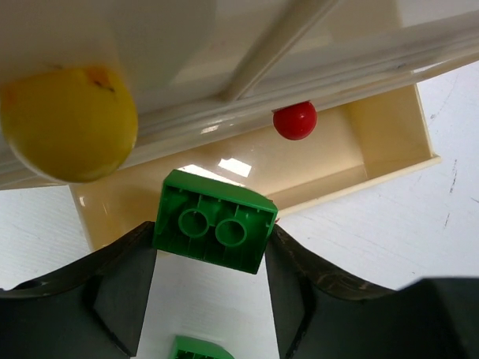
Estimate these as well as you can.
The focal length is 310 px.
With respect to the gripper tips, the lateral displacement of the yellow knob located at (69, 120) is 16 mm to the left.
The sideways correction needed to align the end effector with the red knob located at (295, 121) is 38 mm to the right.
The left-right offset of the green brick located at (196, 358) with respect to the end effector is 13 mm to the left.
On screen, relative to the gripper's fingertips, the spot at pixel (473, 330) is lower.
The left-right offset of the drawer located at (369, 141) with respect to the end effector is 130 mm to the right.
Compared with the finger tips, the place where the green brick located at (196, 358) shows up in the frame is lower.
